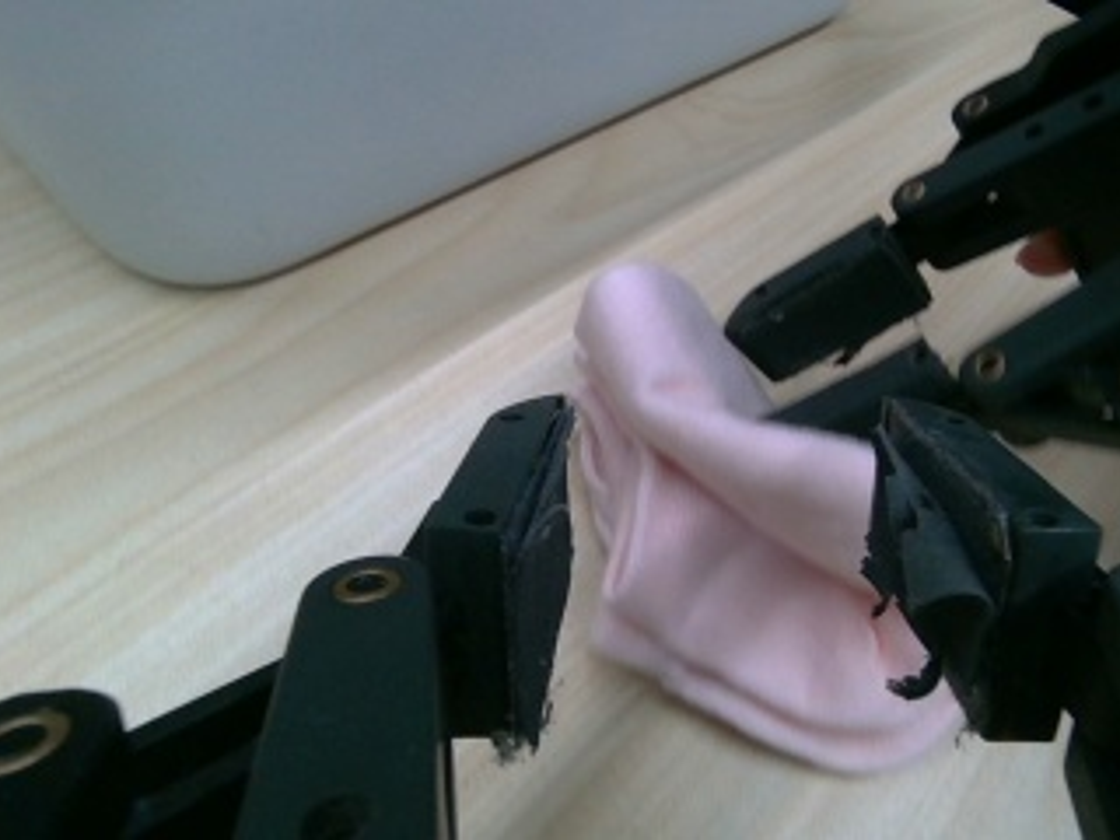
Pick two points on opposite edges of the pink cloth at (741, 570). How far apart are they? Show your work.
Actual size ≈ 9.8 cm
Endpoints: (639, 267), (806, 761)
Apparent size = sqrt((806 - 639)^2 + (761 - 267)^2) = 521 px
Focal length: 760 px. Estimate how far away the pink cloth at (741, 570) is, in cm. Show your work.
Depth = focal length * actual size / apparent size = 760 * 9.8 / 521 = 14.3 cm
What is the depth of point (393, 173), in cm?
18.7
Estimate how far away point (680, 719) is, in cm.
14.1
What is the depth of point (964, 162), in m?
0.148
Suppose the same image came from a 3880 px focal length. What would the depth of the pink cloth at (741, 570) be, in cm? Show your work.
Depth = focal length * actual size / apparent size = 3880 * 9.8 / 521 = 73.0 cm
